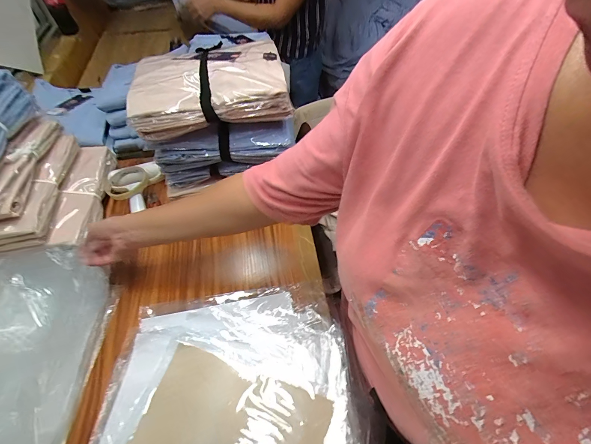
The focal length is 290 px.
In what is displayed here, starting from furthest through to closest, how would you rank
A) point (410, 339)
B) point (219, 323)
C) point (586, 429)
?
point (219, 323)
point (410, 339)
point (586, 429)

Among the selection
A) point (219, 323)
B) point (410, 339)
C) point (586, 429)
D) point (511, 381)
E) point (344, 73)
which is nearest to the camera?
point (586, 429)

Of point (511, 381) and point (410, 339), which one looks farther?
point (410, 339)

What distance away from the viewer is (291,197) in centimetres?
34.7

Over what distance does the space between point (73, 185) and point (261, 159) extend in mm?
390

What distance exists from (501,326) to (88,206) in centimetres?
68.0

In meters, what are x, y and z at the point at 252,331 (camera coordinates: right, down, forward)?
(-0.070, 0.178, 0.480)

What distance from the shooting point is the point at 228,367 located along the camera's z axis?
44.4 cm

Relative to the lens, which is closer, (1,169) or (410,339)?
(410,339)

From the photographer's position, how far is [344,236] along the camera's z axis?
30.7 cm

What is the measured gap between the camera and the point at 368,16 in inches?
55.99

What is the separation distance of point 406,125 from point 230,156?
400 mm

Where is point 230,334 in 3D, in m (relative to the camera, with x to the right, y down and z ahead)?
(-0.106, 0.183, 0.478)

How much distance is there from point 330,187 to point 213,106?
27.4cm

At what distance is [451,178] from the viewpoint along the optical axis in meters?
0.20

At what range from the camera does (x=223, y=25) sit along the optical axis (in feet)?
3.37

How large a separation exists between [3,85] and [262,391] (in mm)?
680

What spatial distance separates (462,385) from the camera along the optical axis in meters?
0.20

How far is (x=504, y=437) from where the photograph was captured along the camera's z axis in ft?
0.57

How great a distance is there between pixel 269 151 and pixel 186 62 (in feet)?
0.67

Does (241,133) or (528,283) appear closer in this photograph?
(528,283)

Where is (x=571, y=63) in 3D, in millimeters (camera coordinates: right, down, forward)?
(131, -75, 140)

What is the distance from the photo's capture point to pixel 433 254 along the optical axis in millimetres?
219
